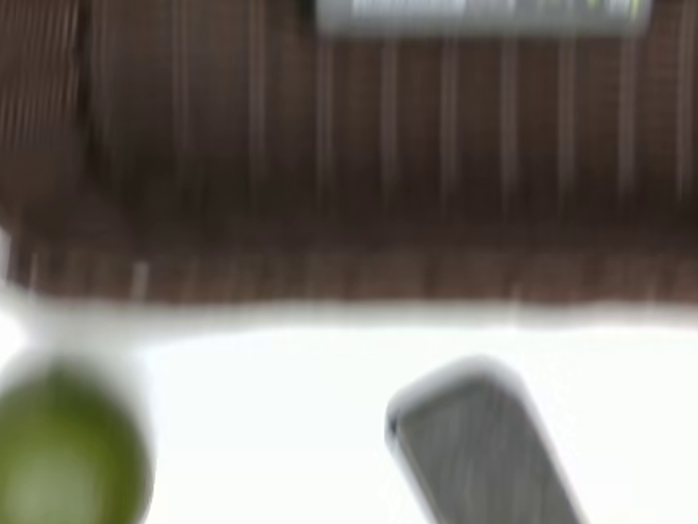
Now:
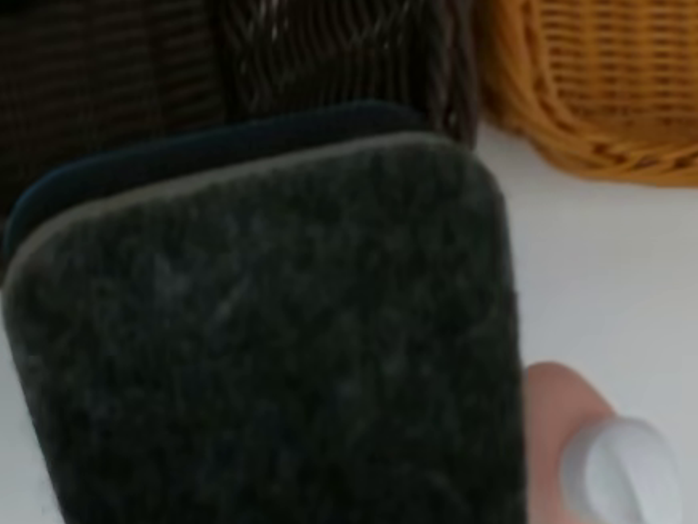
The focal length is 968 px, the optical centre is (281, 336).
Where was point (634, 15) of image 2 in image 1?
out of view
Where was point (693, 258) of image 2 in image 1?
out of view
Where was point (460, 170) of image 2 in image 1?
moved
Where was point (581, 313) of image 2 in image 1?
out of view
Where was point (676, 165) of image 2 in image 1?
out of view
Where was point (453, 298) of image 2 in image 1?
moved
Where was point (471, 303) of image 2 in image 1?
moved
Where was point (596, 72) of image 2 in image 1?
out of view
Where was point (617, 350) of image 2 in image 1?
out of view
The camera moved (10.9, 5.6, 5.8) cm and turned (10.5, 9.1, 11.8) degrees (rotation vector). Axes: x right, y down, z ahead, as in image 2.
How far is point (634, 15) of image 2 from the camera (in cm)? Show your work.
Match in image 1: out of view, so can't triangulate
Estimated depth ≈ 34.3 cm
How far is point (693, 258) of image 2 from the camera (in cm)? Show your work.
Match in image 1: out of view, so can't triangulate
Estimated depth ≈ 39.6 cm
